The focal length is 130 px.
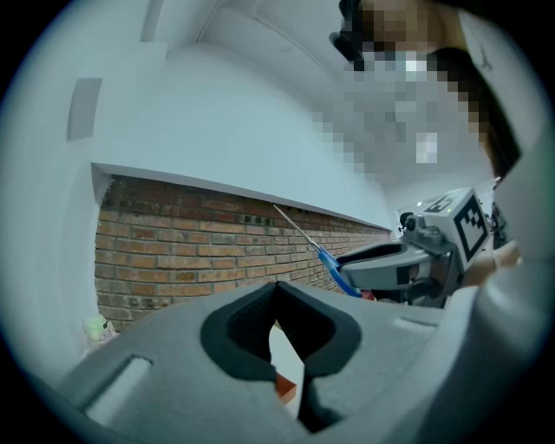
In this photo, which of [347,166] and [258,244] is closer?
[258,244]

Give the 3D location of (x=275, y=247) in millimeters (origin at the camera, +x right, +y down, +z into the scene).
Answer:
(-14, 170, 804)

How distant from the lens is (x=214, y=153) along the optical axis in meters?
0.523

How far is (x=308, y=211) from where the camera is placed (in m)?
1.081

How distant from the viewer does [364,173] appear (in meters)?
2.362

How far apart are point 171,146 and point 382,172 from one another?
4.820 metres

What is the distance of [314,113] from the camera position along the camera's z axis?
1434 mm

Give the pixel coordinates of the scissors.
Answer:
(312, 242)

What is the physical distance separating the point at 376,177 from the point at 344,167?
3073mm

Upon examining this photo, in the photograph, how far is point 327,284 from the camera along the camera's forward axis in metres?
1.054

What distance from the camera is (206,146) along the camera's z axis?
504mm

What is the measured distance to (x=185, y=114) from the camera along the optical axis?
0.448 meters

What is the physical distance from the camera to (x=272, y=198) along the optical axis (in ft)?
2.378

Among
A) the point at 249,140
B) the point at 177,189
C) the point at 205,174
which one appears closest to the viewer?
the point at 205,174

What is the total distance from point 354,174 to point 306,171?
1.297 metres

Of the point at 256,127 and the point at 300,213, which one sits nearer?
the point at 256,127

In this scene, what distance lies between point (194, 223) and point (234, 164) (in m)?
0.337

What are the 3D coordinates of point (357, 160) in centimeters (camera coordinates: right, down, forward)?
(158.0, -117.6, 222.1)
